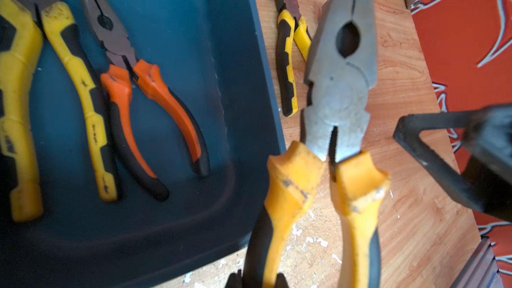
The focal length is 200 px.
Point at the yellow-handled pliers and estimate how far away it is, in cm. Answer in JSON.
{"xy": [341, 72], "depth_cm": 7.0}
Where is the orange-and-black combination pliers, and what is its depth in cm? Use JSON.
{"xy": [127, 68], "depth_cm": 14.4}
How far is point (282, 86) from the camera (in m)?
0.225
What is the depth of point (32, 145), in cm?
11.4
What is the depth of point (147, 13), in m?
0.166
